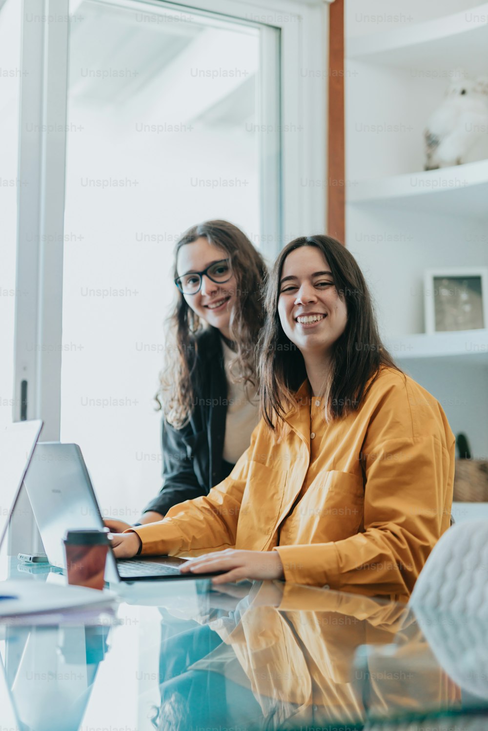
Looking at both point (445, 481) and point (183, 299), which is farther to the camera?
point (183, 299)

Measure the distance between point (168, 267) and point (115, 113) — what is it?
613mm

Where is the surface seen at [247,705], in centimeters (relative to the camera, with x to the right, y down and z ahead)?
(0, 32, 69)

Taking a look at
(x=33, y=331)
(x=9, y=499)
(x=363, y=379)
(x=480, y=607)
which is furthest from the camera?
(x=33, y=331)

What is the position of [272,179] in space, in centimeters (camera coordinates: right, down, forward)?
(11, -71, 278)

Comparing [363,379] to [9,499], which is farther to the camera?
[363,379]

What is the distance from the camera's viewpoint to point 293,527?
1.59 m

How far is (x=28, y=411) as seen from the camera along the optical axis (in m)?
2.30

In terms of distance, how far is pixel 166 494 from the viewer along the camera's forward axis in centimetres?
221

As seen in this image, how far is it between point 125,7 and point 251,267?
1144mm

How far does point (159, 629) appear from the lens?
3.10 feet

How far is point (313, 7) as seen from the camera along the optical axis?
109 inches

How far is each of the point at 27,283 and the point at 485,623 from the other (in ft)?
5.84

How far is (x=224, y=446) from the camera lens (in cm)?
222

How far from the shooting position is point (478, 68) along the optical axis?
276cm

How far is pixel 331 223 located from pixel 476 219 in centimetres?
64

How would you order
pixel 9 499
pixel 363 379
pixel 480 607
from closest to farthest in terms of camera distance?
pixel 480 607 → pixel 9 499 → pixel 363 379

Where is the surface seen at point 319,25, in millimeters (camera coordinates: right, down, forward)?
(287, -1296, 2758)

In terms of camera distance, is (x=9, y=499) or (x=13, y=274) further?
(x=13, y=274)

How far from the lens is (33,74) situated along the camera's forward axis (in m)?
2.38

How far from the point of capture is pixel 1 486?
54.1 inches

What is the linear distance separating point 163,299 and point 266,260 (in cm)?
44

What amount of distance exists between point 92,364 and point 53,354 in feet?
0.62
